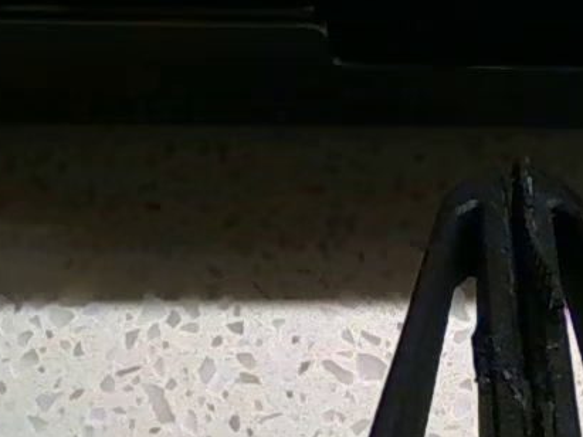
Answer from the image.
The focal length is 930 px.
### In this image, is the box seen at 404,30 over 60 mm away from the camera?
Yes

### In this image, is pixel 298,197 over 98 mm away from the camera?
Yes

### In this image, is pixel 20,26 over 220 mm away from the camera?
No

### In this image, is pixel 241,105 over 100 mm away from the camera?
Yes

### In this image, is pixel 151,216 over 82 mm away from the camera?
Yes

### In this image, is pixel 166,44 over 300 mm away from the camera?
No

